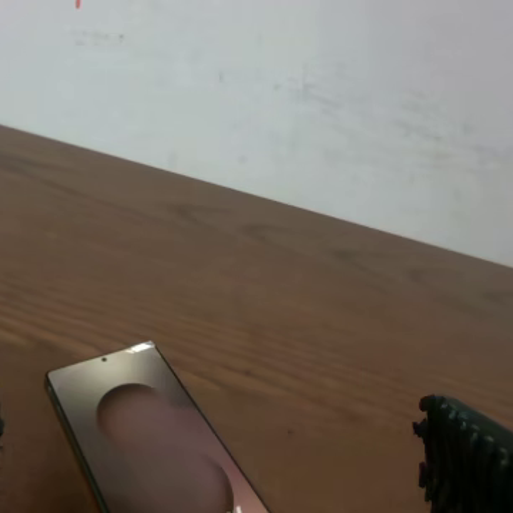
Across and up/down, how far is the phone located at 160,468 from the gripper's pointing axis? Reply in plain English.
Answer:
The alignment correction needed for the phone located at 160,468 in the end effector's frame is 3.4 cm to the left and 14.3 cm down.
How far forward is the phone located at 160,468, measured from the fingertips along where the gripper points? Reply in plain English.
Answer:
Moving straight along its axis, the tool tip reaches the level of the phone located at 160,468 after 10.5 cm.
